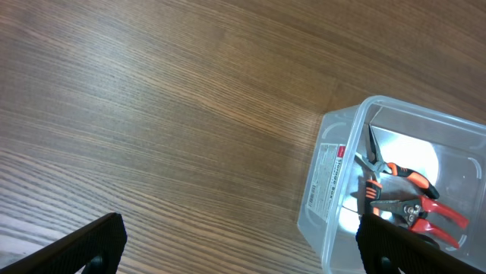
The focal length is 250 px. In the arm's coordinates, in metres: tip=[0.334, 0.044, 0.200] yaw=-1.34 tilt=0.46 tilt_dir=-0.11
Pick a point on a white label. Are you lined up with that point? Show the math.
White label: at (331, 151)
Going straight down, the gripper lands at: (214, 160)
Offset right in the picture: about 0.126 m
Offset up in the picture: about 0.016 m
Picture right, in the arm's axes = (cos(yaw), sin(yaw)) = (cos(-1.34), sin(-1.34)) = (0.229, -0.973)
Picture up, in the arm's axes = (-sin(yaw), cos(yaw)) = (0.973, 0.229)
Move = offset right * picture right + offset up * picture up = 0.126 * (0.229, -0.973) + 0.016 * (0.973, 0.229) = (0.044, -0.119) m
Target = tip + move = (0.334, 0.044) + (0.044, -0.119) = (0.378, -0.075) m
Distance to move = sqrt(0.044^2 + (-0.119)^2) = 0.127 m
Lined up (within 0.02 m)? 0.127 >= 0.02, so no
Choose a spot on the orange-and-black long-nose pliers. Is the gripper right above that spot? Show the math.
Orange-and-black long-nose pliers: at (378, 166)
Going straight down, the gripper lands at: (214, 160)
Offset right in the picture: about 0.218 m
Offset up in the picture: about -0.009 m
Picture right, in the arm's axes = (cos(yaw), sin(yaw)) = (cos(-1.34), sin(-1.34)) = (0.229, -0.973)
Picture up, in the arm's axes = (-sin(yaw), cos(yaw)) = (0.973, 0.229)
Move = offset right * picture right + offset up * picture up = 0.218 * (0.229, -0.973) + (-0.009) * (0.973, 0.229) = (0.041, -0.214) m
Target = tip + move = (0.334, 0.044) + (0.041, -0.214) = (0.375, -0.170) m
Distance to move = sqrt(0.041^2 + (-0.214)^2) = 0.218 m
Lined up (within 0.02 m)? 0.218 >= 0.02, so no
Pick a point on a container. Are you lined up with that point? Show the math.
Container: at (430, 141)
Going straight down, the gripper lands at: (214, 160)
Offset right in the picture: about 0.315 m
Offset up in the picture: about 0.024 m
Picture right, in the arm's axes = (cos(yaw), sin(yaw)) = (cos(-1.34), sin(-1.34)) = (0.229, -0.973)
Picture up, in the arm's axes = (-sin(yaw), cos(yaw)) = (0.973, 0.229)
Move = offset right * picture right + offset up * picture up = 0.315 * (0.229, -0.973) + 0.024 * (0.973, 0.229) = (0.095, -0.301) m
Target = tip + move = (0.334, 0.044) + (0.095, -0.301) = (0.429, -0.257) m
Distance to move = sqrt(0.095^2 + (-0.301)^2) = 0.316 m
Lined up (within 0.02 m)? 0.316 >= 0.02, so no
